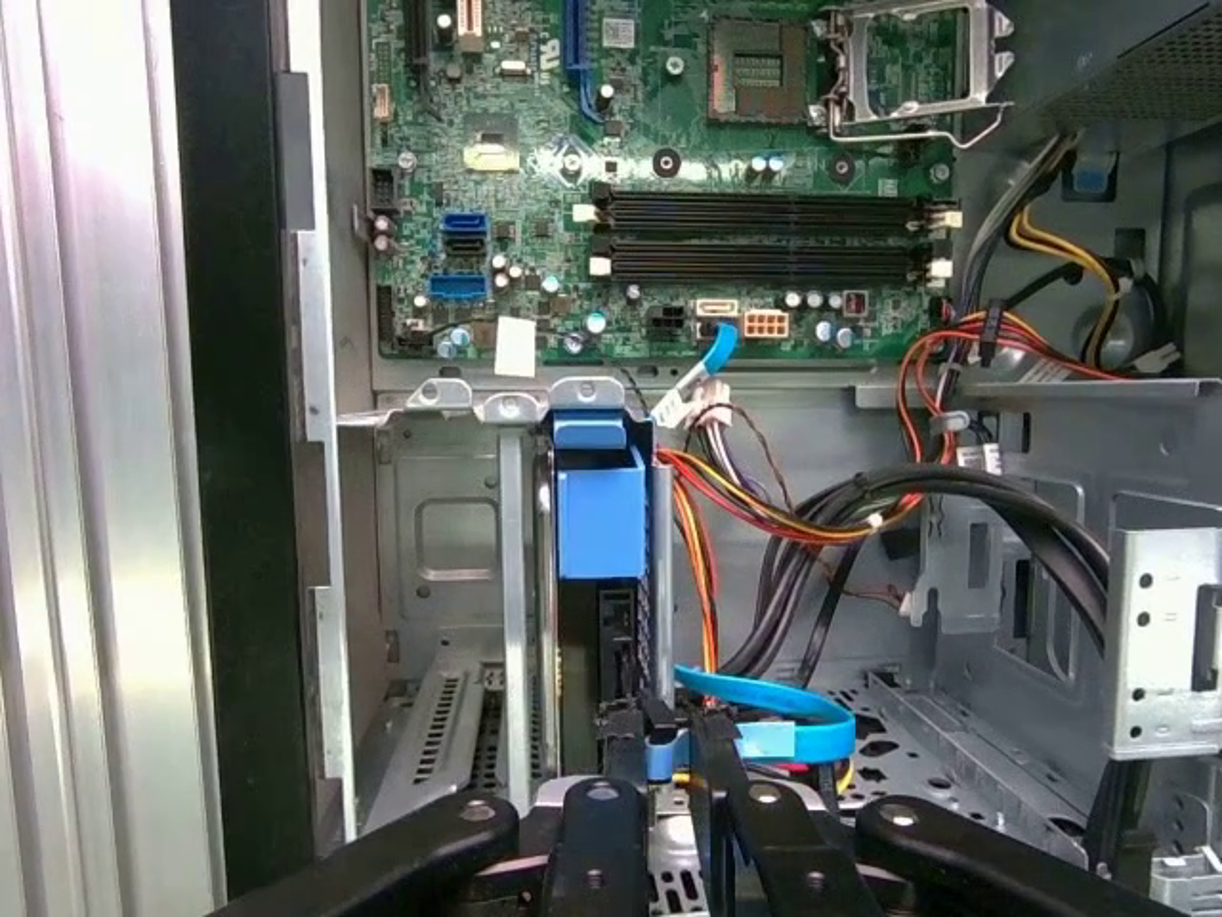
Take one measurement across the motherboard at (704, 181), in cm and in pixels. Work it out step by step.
True size ≈ 25.2 cm
Edge pixels: (369, 181), (951, 181)
Apparent size = 951 − 369 = 582 px
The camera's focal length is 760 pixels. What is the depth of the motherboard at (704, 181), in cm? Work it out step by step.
Depth = focal length × true size / apparent size = 760 × 25.2 / 582 = 32.9 cm
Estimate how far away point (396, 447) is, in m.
0.34
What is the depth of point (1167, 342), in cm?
34.9
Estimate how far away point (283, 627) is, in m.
0.17
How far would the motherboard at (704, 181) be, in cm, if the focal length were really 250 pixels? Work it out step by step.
Depth = focal length × true size / apparent size = 250 × 25.2 / 582 = 10.8 cm
